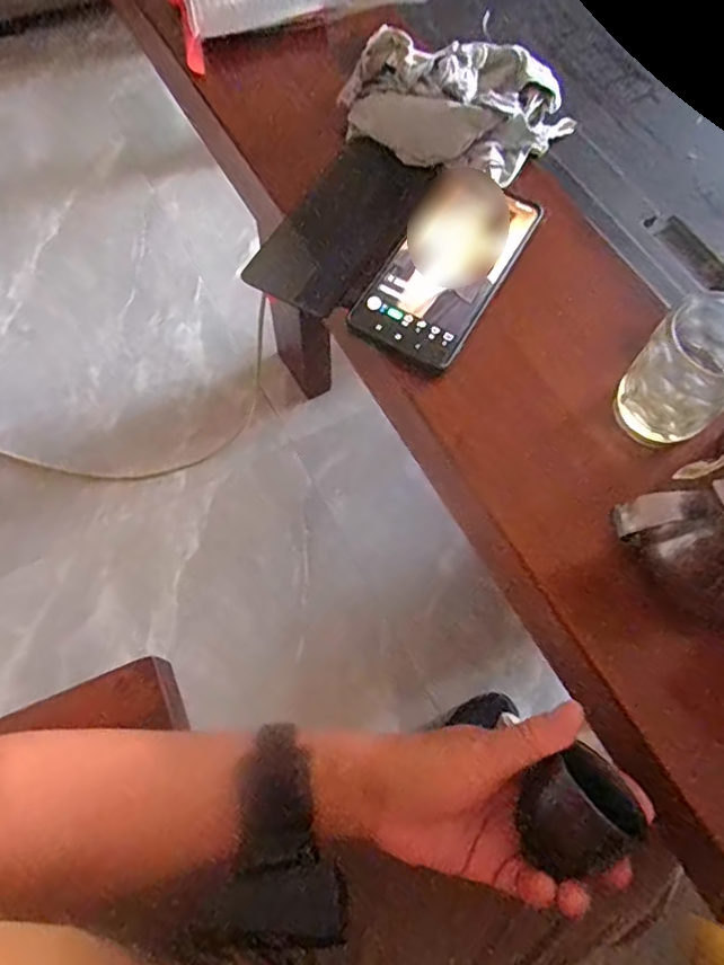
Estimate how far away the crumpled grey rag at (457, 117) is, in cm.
46.6
